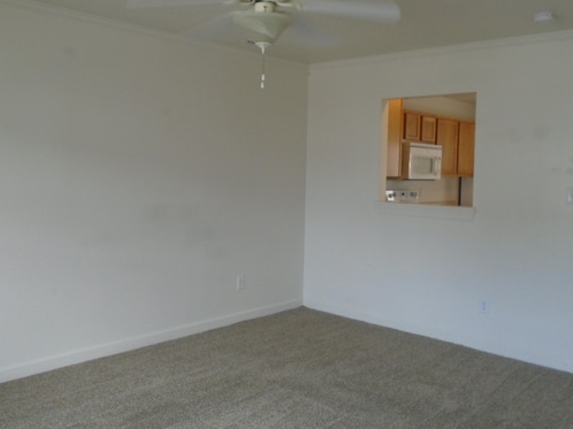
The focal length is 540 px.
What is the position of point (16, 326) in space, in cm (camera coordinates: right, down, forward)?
(-173, 72, 346)

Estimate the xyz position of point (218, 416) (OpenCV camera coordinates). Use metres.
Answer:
(-0.38, 1.13, 3.06)

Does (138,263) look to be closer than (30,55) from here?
No

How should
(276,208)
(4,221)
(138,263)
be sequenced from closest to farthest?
(4,221)
(138,263)
(276,208)

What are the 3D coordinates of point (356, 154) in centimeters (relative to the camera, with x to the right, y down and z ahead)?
(65, -56, 505)

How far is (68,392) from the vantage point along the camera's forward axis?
3297 mm

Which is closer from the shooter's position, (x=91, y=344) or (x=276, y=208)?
(x=91, y=344)

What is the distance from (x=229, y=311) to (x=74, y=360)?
56.6 inches

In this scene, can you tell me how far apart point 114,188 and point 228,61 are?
1.52 metres

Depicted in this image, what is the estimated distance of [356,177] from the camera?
16.6 feet

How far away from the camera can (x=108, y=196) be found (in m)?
3.86

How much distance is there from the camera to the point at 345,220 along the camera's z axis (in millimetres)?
5161

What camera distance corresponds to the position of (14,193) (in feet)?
11.1

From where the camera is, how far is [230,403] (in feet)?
10.6

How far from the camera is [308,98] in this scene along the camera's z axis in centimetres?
536

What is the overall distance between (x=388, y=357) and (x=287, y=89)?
8.55 feet

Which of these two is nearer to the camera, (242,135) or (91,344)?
(91,344)

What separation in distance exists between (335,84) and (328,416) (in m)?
3.17

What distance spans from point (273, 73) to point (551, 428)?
353 cm

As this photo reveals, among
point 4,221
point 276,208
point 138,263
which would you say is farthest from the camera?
point 276,208

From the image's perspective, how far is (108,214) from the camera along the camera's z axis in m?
3.87

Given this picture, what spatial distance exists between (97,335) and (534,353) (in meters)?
3.20

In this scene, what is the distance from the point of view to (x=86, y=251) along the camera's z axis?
3775mm
